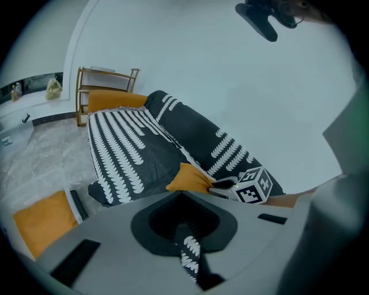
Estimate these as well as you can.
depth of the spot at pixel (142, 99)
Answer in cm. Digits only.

77.4

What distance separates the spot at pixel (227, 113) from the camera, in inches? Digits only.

21.8

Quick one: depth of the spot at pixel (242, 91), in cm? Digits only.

45.9

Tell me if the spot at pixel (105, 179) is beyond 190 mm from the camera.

Yes.

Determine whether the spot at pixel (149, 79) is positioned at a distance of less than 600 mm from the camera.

No.

